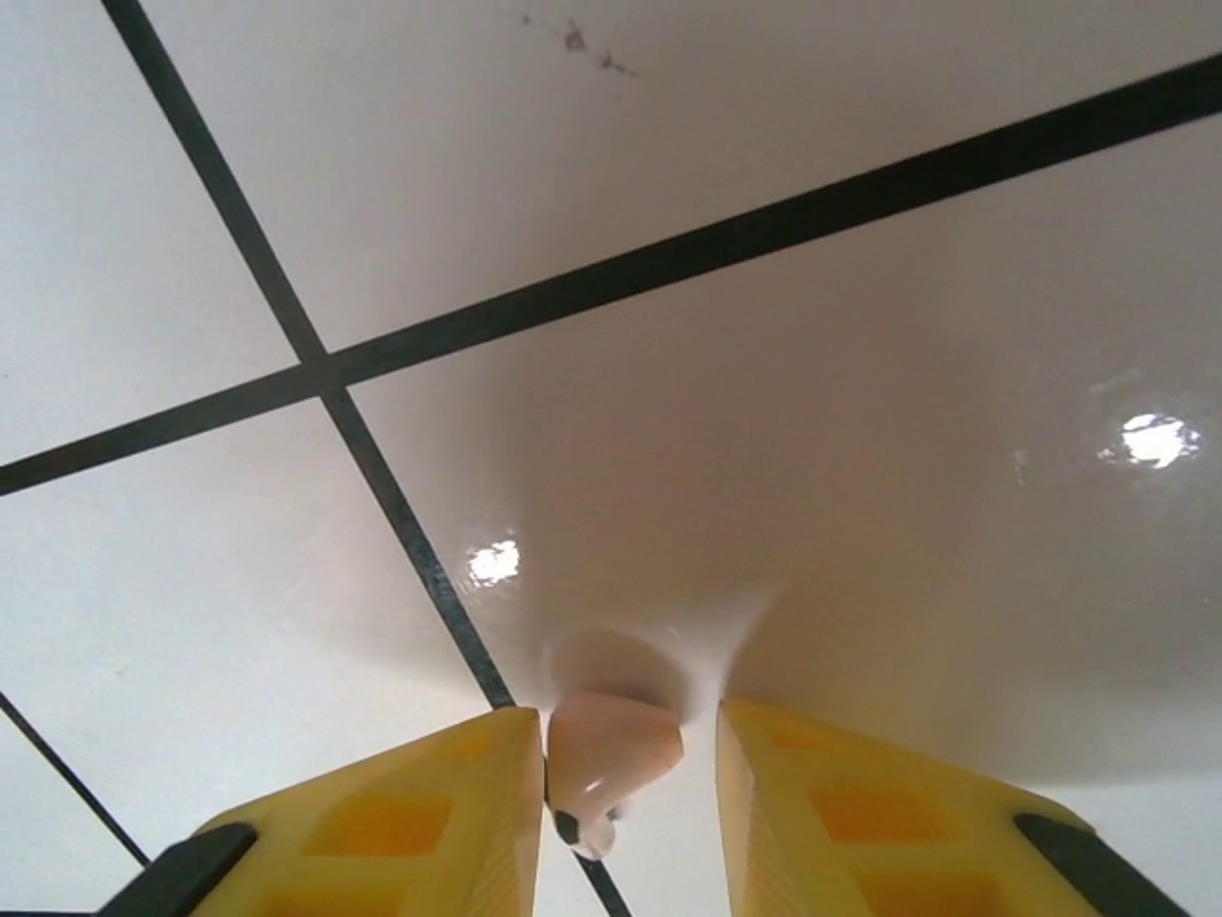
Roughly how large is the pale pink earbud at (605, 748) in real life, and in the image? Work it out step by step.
Real size ≈ 1.8 cm
Edges: (553, 816), (642, 703)
Size in the image = √((642 - 553)² + (816 - 703)²) = 144 px
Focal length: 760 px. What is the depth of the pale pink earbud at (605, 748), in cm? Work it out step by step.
Distance = focal length · real size / size in the image = 760 · 1.8 / 144 = 9.5 cm
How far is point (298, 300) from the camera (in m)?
0.080
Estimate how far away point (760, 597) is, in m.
0.084
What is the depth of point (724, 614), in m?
0.086
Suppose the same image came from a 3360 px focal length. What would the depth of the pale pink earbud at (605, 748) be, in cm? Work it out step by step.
Distance = focal length · real size / size in the image = 3360 · 1.8 / 144 = 42.0 cm
